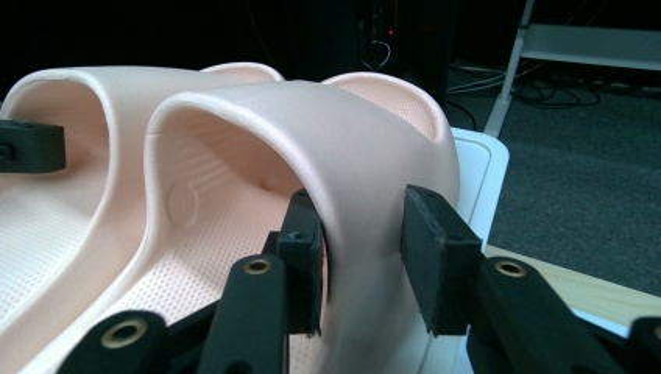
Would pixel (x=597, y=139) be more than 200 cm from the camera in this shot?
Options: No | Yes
No
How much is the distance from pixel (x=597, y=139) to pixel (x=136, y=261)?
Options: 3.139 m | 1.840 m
1.840 m
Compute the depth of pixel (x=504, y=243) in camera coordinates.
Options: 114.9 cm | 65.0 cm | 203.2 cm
114.9 cm
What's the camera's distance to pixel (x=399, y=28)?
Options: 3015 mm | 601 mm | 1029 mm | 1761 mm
1761 mm
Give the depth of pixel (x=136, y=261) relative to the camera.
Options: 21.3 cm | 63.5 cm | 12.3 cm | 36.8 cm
12.3 cm
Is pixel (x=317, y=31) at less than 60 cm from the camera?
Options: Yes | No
No
